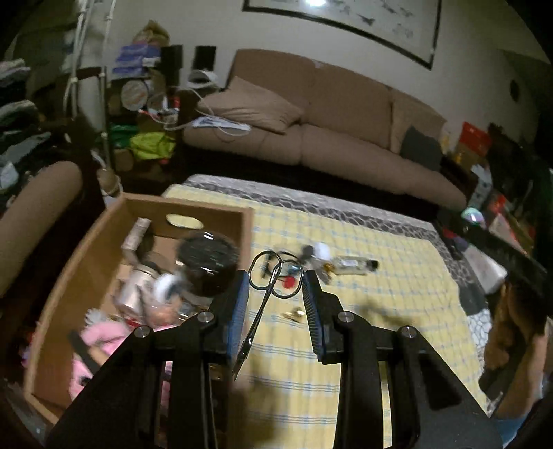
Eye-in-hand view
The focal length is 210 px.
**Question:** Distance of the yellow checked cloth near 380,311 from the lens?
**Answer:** Roughly 0.318 meters.

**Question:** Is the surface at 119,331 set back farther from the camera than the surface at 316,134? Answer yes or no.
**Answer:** No.

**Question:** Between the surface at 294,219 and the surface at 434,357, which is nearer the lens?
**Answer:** The surface at 434,357.

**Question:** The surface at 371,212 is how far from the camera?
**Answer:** Roughly 0.580 meters.

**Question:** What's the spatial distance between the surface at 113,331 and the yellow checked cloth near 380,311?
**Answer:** Roughly 0.400 meters.

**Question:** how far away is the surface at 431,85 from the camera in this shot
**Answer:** Roughly 1.221 meters.

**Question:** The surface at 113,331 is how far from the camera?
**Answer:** Roughly 0.168 meters.

